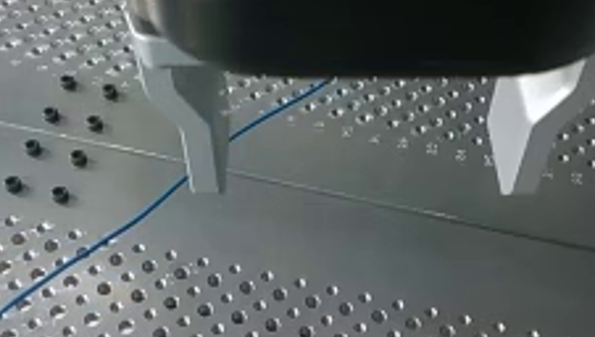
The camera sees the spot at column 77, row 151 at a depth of 20.5 in.
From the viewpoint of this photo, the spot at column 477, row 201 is 20.7 in away.
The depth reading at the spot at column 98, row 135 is 21.0 in.
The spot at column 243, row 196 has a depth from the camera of 20.2 in.
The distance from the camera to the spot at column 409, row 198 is 20.6 in.
